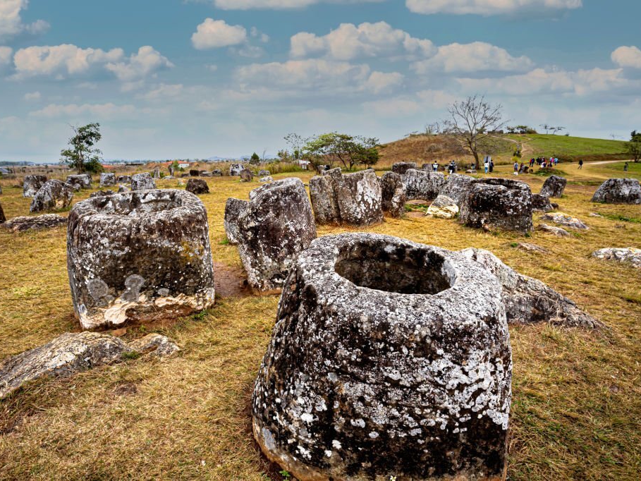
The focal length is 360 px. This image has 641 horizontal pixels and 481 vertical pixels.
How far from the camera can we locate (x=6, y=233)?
37.1 feet

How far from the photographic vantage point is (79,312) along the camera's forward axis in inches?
209

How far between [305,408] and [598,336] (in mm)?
4861

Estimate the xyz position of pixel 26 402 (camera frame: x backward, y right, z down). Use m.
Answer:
(-3.49, -2.97, 1.63)

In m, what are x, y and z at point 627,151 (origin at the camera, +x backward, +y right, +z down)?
(-48.17, 40.00, -11.57)

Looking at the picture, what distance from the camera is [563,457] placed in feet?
10.8

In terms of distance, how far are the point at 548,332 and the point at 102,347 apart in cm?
605

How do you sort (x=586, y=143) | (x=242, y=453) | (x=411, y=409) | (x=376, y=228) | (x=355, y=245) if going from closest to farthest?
(x=411, y=409) < (x=242, y=453) < (x=355, y=245) < (x=376, y=228) < (x=586, y=143)

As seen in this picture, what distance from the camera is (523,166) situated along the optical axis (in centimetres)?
3408

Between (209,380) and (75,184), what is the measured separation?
79.9ft

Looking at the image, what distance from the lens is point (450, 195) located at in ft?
50.5

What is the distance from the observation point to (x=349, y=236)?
3874 mm

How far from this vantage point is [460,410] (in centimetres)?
264

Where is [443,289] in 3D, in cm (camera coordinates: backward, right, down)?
(-360, 122, 49)

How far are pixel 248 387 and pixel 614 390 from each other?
4.20m

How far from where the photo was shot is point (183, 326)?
18.0 ft

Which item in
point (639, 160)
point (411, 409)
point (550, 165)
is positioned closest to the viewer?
point (411, 409)

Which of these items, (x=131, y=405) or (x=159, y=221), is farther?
(x=159, y=221)

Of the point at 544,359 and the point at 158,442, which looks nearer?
the point at 158,442

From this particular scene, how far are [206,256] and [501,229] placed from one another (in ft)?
29.8

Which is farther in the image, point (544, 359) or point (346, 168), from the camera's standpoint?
point (346, 168)

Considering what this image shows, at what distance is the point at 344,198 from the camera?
11905 mm

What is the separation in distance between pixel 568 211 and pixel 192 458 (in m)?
16.6
